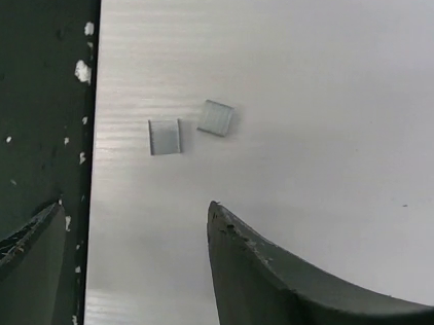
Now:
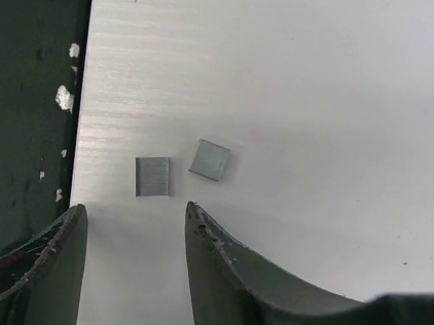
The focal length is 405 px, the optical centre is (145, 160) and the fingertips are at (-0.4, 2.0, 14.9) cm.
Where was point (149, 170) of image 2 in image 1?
[162, 132]
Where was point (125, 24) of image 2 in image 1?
[134, 2]
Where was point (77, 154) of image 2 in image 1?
[96, 121]
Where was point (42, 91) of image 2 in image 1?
[63, 66]
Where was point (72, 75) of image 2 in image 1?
[88, 50]
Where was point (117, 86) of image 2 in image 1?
[129, 58]
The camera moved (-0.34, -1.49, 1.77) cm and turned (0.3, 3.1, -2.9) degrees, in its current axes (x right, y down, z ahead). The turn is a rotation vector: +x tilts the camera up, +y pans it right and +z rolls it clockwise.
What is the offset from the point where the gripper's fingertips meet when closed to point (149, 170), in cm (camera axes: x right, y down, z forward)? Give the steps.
In image 1: (162, 132)
Lens distortion: small
With the camera's turn undone = (162, 132) rotated by (-0.3, -3.1, 2.9) degrees = (141, 134)
Shift in y = 134 - 170 = -36 px
Pixels from centre = 134 - 160 = -26 px
Depth = (focal length · move down - pixels from centre · move ahead) / shift = (405 · (-1.49) - (-26) · 1.77) / (-36) = (-603.45 - (-46.02)) / (-36) = -557.43 / (-36) = 15.5 cm
Right of the camera = (x - centre x) · depth / focal length = (149 - 145) · 15.5 / 405 = 0.2 cm
Down from the camera = (y - centre y) · depth / focal length = (170 - 160) · 15.5 / 405 = 0.4 cm
Offset = (right, down, depth) - fingertips = (0.2, 0.4, 15.5) - (-0.4, 2.0, 14.9) = (0.6, -1.6, 0.6) cm
Between the fingers? no
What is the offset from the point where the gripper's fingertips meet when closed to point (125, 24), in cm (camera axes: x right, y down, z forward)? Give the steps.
In image 1: (134, 2)
Lens distortion: small
With the camera's turn undone = (134, 2) rotated by (-0.3, -3.1, 2.9) degrees = (120, 3)
Shift in y = 3 - 24 = -21 px
Pixels from centre = 3 - 160 = -157 px
Depth = (focal length · move down - pixels from centre · move ahead) / shift = (405 · (-1.49) - (-157) · 1.77) / (-21) = (-603.45 - (-277.89)) / (-21) = -325.56 / (-21) = 15.5 cm
Right of the camera = (x - centre x) · depth / focal length = (125 - 145) · 15.5 / 405 = -0.8 cm
Down from the camera = (y - centre y) · depth / focal length = (24 - 160) · 15.5 / 405 = -5.2 cm
Offset = (right, down, depth) - fingertips = (-0.8, -5.2, 15.5) - (-0.4, 2.0, 14.9) = (-0.4, -7.2, 0.6) cm
Between the fingers? no
